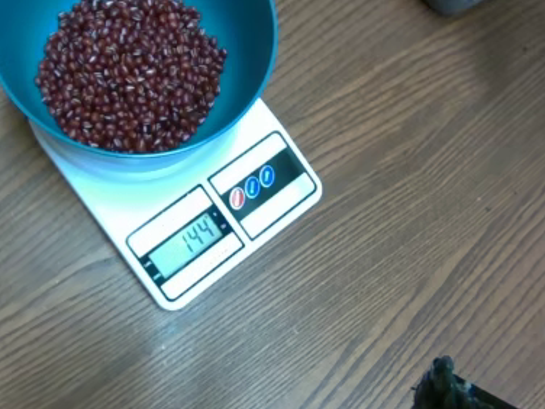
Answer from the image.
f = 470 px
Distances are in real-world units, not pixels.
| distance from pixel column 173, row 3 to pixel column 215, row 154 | 11.0 centimetres |
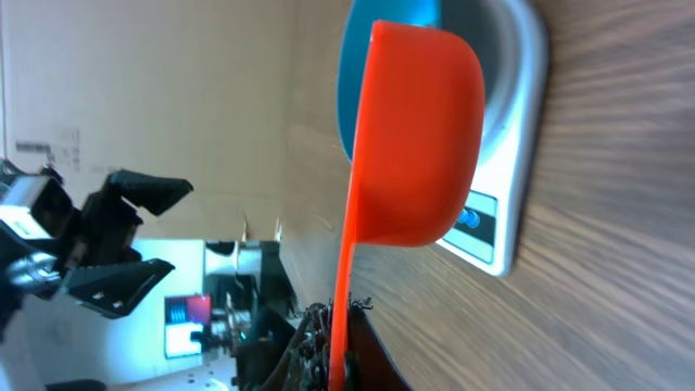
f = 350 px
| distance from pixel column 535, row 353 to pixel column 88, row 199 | 42.3 centimetres |
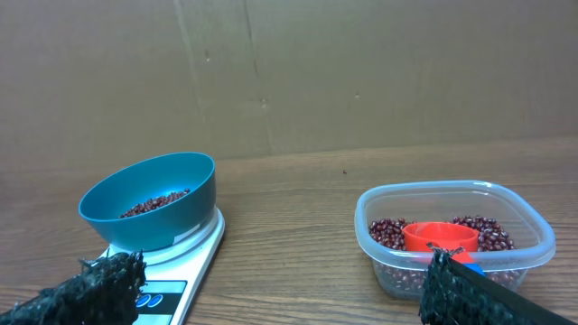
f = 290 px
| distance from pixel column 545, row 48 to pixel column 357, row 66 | 30.6 centimetres |
